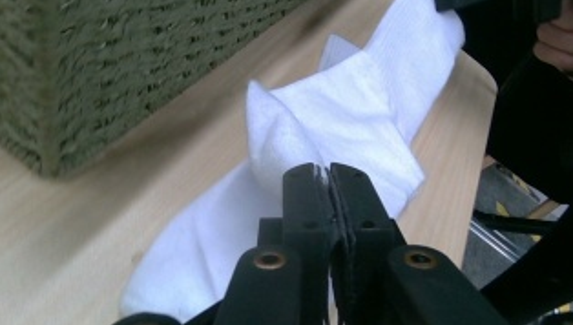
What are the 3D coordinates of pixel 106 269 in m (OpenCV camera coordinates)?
(-0.072, 0.043, 0.157)

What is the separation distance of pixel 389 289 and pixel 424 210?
206mm

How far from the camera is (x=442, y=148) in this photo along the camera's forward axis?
31.2 centimetres

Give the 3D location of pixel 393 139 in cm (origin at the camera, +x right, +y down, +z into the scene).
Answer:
(6.0, -1.3, 22.2)

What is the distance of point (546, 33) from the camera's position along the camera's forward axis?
0.990 ft

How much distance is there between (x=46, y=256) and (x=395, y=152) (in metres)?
0.171

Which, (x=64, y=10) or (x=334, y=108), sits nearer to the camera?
(x=64, y=10)

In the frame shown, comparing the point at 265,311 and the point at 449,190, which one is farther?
the point at 449,190

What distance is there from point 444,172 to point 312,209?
23.8 centimetres

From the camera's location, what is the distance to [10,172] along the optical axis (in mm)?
161

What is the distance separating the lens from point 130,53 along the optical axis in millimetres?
155

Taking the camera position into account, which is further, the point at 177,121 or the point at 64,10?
the point at 177,121

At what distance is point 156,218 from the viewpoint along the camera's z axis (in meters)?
0.178

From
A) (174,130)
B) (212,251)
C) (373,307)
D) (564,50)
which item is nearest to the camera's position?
(373,307)

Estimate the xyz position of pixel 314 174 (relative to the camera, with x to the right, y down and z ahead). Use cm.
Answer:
(0.8, 0.3, 11.0)

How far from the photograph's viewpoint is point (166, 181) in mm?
190

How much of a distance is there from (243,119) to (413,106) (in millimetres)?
113

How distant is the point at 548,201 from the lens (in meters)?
1.435

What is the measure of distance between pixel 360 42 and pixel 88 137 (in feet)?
0.819

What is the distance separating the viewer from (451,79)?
386 millimetres

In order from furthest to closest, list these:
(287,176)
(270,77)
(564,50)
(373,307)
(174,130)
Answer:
(564,50)
(270,77)
(174,130)
(287,176)
(373,307)

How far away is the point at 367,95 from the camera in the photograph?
22.9 centimetres

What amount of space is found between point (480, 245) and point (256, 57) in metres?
1.340
